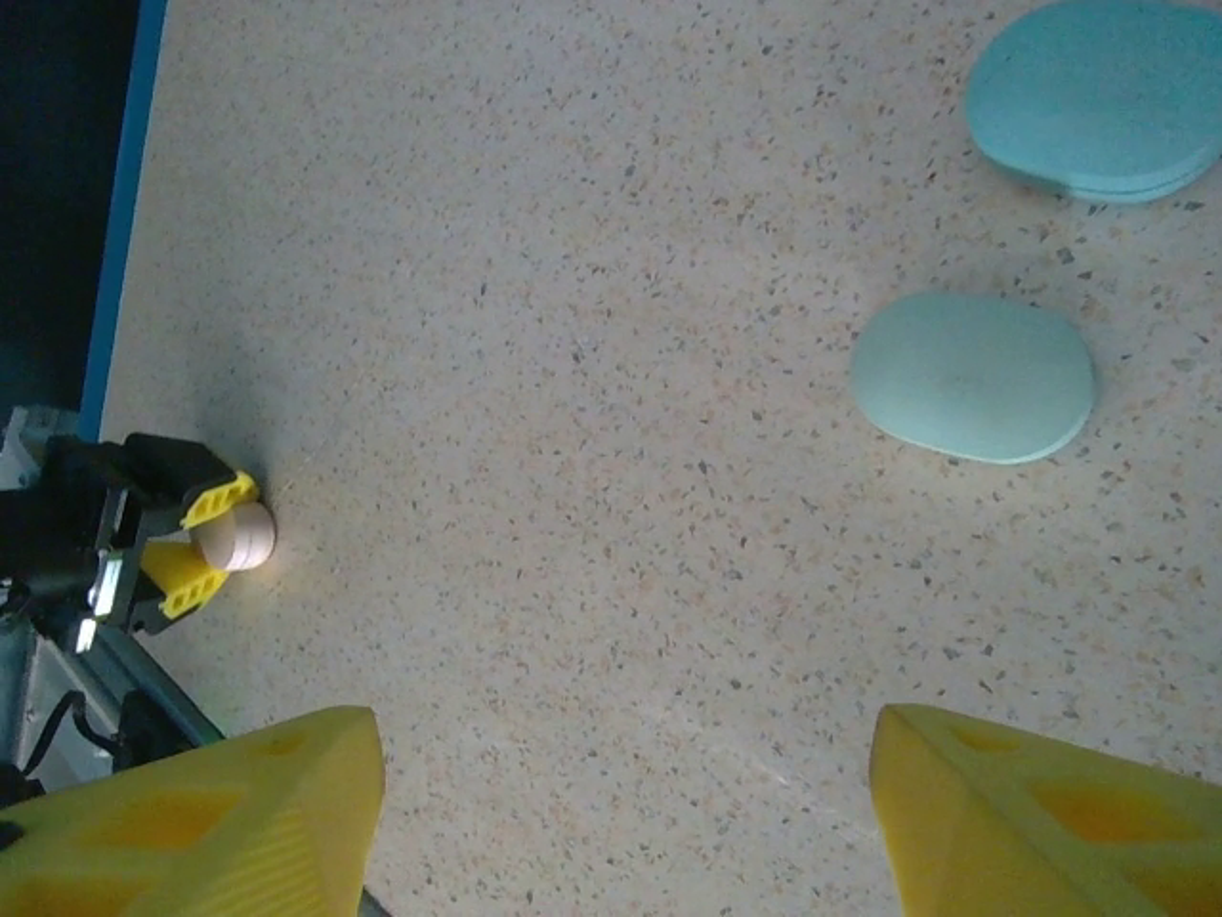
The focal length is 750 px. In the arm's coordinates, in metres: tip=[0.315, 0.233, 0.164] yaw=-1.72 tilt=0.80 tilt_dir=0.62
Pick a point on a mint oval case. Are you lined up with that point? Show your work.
Mint oval case: at (972, 375)
Going straight down, the gripper lands at: (926, 618)
Gap right in the picture ≈ 0.021 m
Gap up in the picture ≈ 0.065 m
Picture right, in the arm's axes = (cos(yaw), sin(yaw)) = (cos(-1.72), sin(-1.72)) = (-0.149, -0.989)
Picture up, in the arm's axes = (-sin(yaw), cos(yaw)) = (0.989, -0.149)
Move = gap right × picture right + gap up × picture up = 0.021 × (-0.149, -0.989) + 0.065 × (0.989, -0.149) = (0.061, -0.030) m
Target = tip + move = (0.315, 0.233) + (0.061, -0.030) = (0.376, 0.203) m
Distance to move = √(0.061² + (-0.030)²) = 0.068 m
Lined up (within 0.02 m)? 0.068 ≥ 0.02, so no
